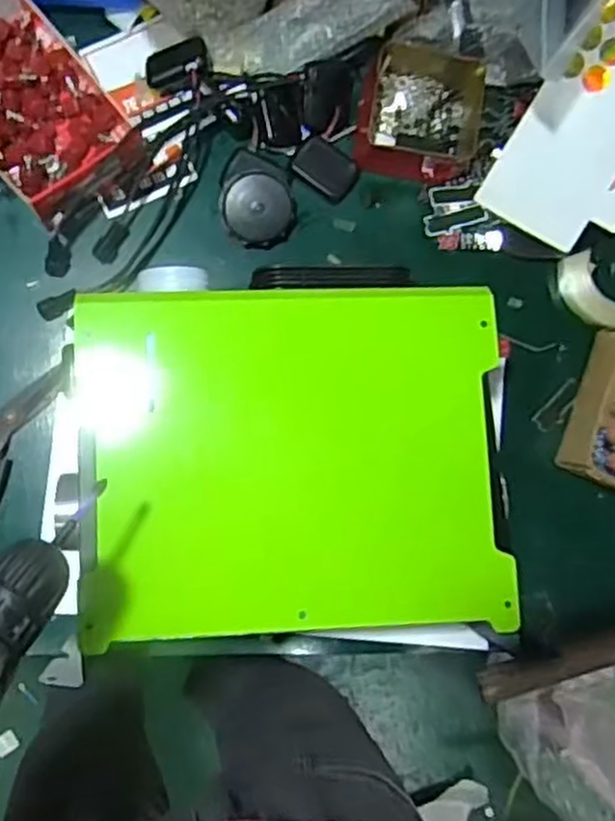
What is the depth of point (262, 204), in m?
0.651
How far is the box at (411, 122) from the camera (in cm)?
67.3
